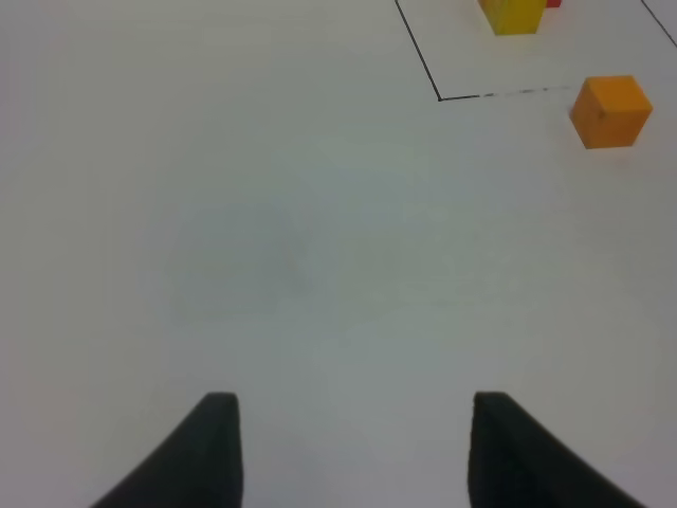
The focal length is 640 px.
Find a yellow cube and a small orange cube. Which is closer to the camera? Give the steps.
Yellow cube: at (511, 16), depth ≈ 59.9 cm
Small orange cube: at (611, 110), depth ≈ 49.3 cm
Comparison: 49.3 < 59.9
Closer to the camera: small orange cube
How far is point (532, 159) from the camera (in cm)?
51.2
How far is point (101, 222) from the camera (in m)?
0.449
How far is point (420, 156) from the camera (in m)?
0.508
